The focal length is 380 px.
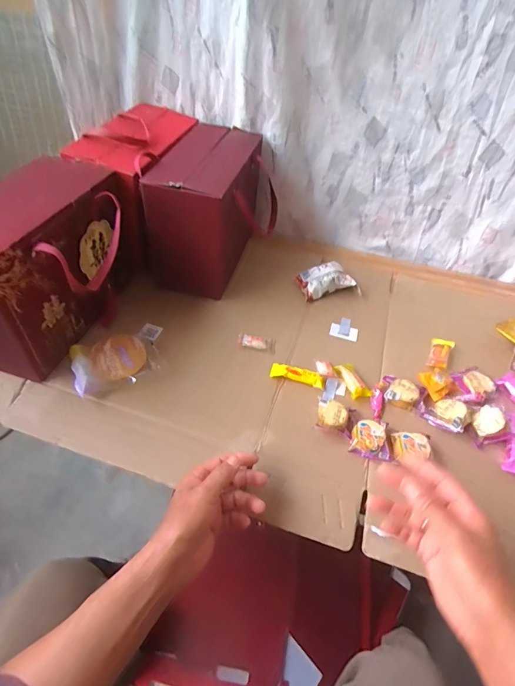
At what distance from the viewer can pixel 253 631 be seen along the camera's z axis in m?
0.642

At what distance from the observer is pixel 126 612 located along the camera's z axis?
0.319 meters

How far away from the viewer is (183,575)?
13.86 inches

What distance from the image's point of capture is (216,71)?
2.251ft

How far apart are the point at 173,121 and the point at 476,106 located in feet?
1.725

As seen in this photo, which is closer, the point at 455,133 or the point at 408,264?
the point at 455,133

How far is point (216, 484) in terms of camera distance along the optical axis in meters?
0.394

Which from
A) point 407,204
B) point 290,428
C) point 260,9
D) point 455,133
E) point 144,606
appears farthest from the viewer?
point 407,204

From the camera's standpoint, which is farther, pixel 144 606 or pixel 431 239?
pixel 431 239

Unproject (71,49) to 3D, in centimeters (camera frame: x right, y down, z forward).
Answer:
(-34.2, -54.1, 70.7)

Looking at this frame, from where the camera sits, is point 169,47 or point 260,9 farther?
point 169,47

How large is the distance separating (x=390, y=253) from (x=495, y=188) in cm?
21.4

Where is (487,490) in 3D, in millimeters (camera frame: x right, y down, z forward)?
(281, 181, 471)

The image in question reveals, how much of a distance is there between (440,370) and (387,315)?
0.146 m

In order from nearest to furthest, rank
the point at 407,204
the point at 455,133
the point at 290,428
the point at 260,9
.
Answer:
the point at 290,428 → the point at 260,9 → the point at 455,133 → the point at 407,204

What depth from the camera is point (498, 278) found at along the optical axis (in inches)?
31.12

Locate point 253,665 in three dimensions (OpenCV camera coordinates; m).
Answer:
(-0.006, 0.514, 0.612)

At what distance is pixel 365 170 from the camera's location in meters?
0.728

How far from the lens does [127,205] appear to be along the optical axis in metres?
0.596

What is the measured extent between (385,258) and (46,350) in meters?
0.669

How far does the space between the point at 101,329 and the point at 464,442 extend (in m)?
0.571

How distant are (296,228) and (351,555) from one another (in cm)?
65.7

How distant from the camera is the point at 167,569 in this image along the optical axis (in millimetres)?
341
